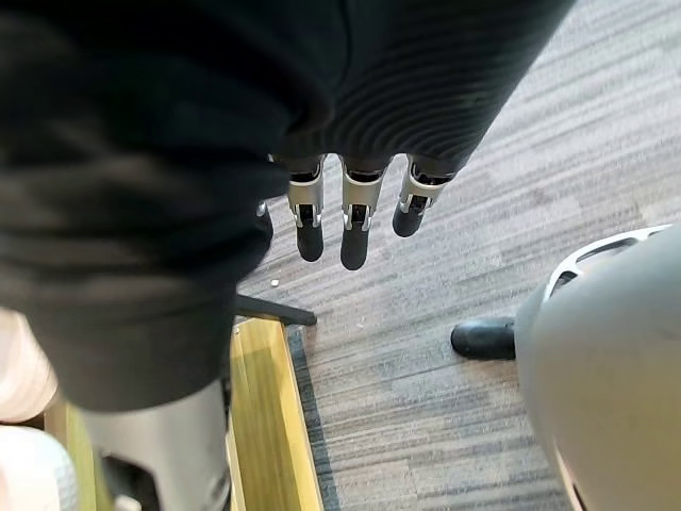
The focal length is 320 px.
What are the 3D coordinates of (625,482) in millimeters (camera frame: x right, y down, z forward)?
(126, 93, 133)

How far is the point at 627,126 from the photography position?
517 millimetres

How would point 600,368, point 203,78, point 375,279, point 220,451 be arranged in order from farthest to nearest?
point 375,279, point 600,368, point 220,451, point 203,78

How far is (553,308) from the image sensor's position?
177mm

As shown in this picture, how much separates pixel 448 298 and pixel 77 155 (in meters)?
0.583

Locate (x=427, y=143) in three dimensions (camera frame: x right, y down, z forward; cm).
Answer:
(2.4, -3.1, 8.1)

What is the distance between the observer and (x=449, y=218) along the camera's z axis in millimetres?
592

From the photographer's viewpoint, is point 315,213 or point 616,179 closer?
point 315,213

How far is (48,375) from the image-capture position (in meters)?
0.196

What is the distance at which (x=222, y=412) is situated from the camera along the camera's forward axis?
0.061m

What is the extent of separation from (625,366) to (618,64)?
2.196 ft

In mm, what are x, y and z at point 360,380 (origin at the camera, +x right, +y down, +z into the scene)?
(54, 211, 594)

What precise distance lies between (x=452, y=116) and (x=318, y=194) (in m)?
0.069

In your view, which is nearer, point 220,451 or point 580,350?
point 220,451

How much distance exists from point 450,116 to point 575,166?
0.614m

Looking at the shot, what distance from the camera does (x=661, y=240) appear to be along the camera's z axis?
0.141 metres

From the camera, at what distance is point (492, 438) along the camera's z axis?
50.0cm

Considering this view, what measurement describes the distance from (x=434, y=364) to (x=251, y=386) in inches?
12.28

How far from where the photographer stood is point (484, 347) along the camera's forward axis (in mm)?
509

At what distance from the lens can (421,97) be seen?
0.206 feet

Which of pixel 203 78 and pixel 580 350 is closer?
pixel 203 78

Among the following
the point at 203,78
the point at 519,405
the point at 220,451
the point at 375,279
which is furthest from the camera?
the point at 375,279

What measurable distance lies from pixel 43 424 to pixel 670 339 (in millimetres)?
327
